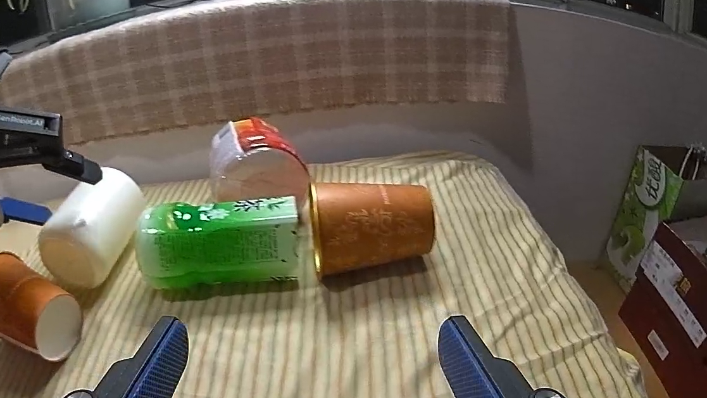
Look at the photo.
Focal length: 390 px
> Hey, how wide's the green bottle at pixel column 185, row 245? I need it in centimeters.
5.5 centimeters
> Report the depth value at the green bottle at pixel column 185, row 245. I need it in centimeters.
25.1 centimeters
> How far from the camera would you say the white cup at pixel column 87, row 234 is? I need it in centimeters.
26.4 centimeters
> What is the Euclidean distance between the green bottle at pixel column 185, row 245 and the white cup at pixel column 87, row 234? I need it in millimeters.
90 millimeters
